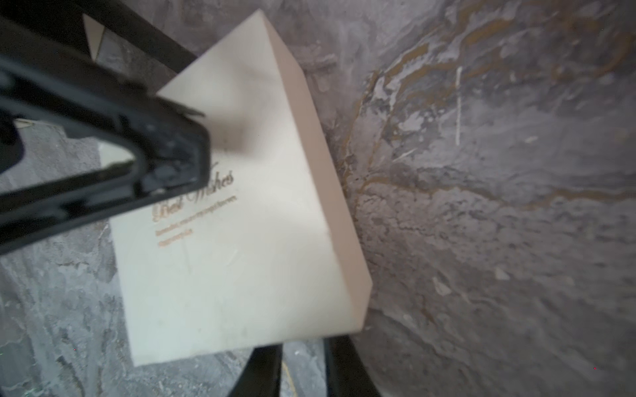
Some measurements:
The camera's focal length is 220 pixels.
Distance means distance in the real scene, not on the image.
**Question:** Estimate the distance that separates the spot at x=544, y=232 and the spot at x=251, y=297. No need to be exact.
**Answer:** 0.10 m.

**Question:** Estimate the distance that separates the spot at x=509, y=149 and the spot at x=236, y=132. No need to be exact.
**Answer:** 0.10 m.

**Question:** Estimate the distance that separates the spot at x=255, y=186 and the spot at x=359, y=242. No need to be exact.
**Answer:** 0.05 m.

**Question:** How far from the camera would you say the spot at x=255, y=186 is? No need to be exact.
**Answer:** 0.08 m.

